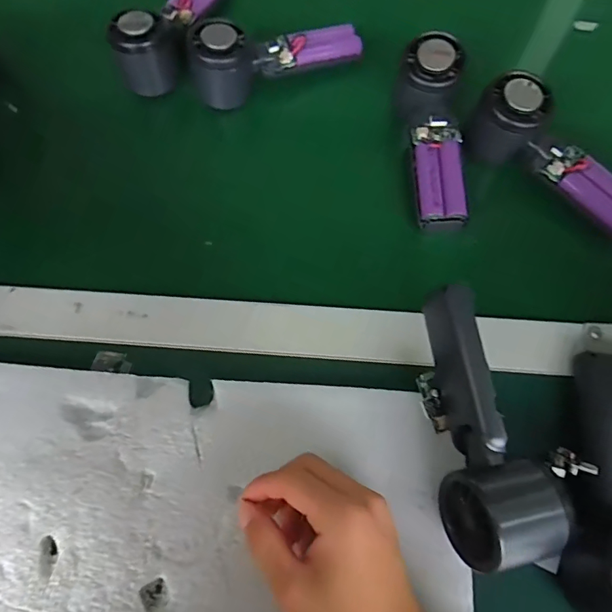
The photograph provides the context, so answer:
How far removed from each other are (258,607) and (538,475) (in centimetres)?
18.3

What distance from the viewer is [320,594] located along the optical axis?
230 mm

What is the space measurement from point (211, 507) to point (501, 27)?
0.596m

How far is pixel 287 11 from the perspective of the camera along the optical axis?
47.6cm

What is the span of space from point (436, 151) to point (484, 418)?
21.9 centimetres

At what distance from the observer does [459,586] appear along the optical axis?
27.5 centimetres

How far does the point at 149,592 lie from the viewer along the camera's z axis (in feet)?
0.938

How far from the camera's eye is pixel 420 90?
1.270ft

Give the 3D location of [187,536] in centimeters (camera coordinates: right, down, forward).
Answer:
(-7.6, 14.9, 29.3)

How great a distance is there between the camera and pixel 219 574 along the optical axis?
0.283 metres

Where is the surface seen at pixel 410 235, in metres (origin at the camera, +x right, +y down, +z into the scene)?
(0.098, -0.066, 0.428)

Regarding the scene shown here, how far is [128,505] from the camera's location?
0.298 m

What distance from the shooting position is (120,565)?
28.9 centimetres

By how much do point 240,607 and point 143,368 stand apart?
6.77 inches

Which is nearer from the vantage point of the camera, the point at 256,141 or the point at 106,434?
the point at 106,434

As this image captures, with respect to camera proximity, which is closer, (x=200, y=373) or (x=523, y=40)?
(x=200, y=373)

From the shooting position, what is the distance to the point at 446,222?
14.45 inches

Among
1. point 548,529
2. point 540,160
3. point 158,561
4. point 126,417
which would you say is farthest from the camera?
point 540,160

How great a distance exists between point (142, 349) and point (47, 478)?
0.344ft

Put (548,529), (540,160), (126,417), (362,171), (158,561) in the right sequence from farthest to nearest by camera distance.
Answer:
(362,171), (540,160), (126,417), (158,561), (548,529)

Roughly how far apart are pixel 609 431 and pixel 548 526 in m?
0.094

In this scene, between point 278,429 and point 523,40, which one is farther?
point 523,40

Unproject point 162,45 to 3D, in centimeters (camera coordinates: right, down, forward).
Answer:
(-12.9, -23.5, 40.9)
